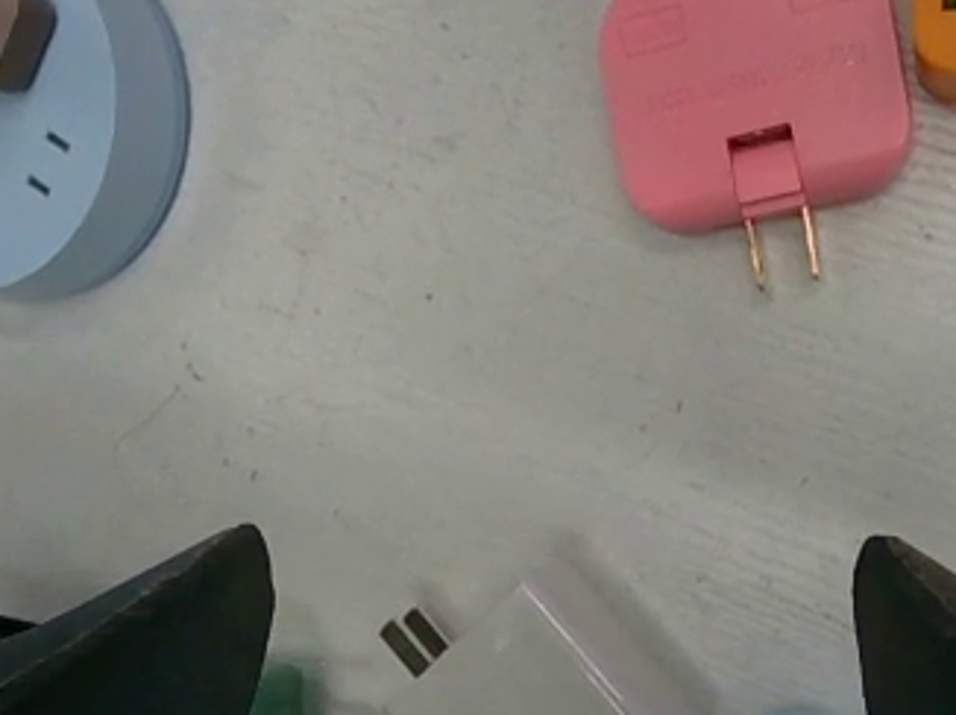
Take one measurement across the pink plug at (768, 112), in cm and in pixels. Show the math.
Actual span ~ 6.5 cm
Endpoints: (613, 144), (906, 84)
Span in the image = sqrt((906 - 613)**2 + (144 - 84)**2) = 299 px
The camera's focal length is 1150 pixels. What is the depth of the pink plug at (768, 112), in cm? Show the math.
Depth = focal length * actual span / span in the image = 1150 * 6.5 / 299 = 25.0 cm
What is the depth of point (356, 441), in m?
0.306
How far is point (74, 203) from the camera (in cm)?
29.0
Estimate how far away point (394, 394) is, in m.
0.301
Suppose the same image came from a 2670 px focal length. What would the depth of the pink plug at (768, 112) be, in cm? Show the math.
Depth = focal length * actual span / span in the image = 2670 * 6.5 / 299 = 58.0 cm
